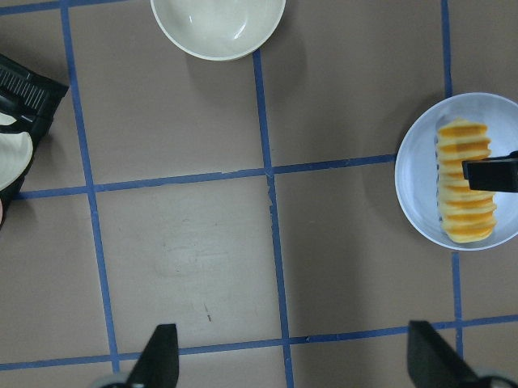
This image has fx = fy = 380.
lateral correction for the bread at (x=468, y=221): Right.
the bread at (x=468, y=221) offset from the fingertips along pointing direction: 30.6 centimetres.
